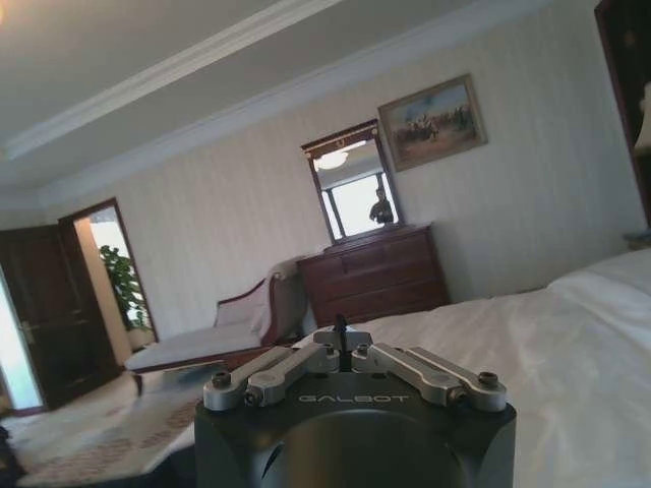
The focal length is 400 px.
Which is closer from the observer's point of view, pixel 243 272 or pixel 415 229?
pixel 415 229

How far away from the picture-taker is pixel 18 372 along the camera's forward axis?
4204 mm

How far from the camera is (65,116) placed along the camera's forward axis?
3.323 m

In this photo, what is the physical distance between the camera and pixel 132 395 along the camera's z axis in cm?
392.1

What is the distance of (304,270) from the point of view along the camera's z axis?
347.4cm

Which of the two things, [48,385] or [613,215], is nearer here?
[613,215]

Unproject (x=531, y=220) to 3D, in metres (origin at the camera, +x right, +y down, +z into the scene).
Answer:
(1.762, -0.229, 3.319)

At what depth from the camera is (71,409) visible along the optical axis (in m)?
4.040

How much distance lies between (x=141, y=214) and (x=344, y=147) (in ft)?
7.970

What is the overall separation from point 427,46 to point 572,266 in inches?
87.20

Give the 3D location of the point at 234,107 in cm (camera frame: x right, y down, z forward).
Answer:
(-85.9, -139.1, 393.6)

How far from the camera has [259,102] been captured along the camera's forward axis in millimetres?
3893

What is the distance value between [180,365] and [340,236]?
1.890 m

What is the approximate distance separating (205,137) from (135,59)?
1333 millimetres

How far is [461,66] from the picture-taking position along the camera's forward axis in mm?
3330

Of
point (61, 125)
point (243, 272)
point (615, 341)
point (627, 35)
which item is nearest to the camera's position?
point (615, 341)

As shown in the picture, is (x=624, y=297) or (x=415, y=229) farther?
(x=415, y=229)

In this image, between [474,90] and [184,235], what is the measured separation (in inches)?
125.31

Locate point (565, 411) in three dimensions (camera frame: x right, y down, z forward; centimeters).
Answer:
(46.3, 31.2, 75.0)

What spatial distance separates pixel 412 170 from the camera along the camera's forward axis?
3558 mm

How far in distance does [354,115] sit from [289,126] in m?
0.643

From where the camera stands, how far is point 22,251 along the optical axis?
4.369 meters

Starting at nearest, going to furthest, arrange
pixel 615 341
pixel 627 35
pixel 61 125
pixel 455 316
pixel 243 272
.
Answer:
pixel 615 341, pixel 455 316, pixel 627 35, pixel 61 125, pixel 243 272
